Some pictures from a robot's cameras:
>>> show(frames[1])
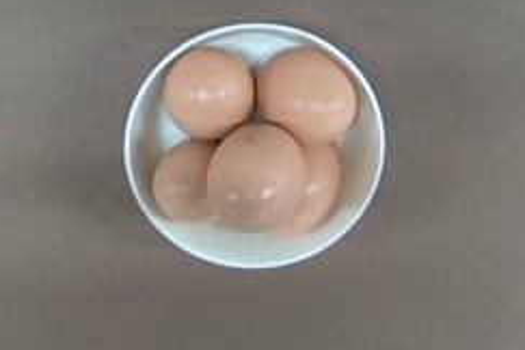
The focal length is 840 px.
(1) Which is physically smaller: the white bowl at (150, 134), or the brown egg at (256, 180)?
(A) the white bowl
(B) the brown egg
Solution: (B) the brown egg
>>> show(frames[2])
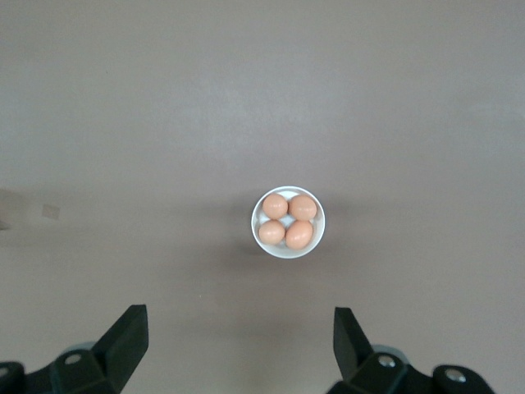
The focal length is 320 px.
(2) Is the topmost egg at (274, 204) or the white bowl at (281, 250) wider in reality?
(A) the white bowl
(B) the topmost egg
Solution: (A) the white bowl
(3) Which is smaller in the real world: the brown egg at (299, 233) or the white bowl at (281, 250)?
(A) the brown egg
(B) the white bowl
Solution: (A) the brown egg
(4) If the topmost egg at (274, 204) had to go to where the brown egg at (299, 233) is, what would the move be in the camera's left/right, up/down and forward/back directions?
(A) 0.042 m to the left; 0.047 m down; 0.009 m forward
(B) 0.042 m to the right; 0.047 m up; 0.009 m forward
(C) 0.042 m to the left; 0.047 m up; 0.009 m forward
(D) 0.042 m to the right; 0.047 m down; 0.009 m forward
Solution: (D) 0.042 m to the right; 0.047 m down; 0.009 m forward
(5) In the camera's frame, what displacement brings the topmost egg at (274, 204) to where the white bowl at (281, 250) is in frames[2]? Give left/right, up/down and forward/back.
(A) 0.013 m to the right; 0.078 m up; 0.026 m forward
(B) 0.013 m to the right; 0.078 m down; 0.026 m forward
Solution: (B) 0.013 m to the right; 0.078 m down; 0.026 m forward
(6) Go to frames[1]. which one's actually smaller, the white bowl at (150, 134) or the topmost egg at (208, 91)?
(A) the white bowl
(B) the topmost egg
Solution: (B) the topmost egg
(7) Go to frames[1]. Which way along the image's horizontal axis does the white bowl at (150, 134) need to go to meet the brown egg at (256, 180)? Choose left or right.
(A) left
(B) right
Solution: (B) right
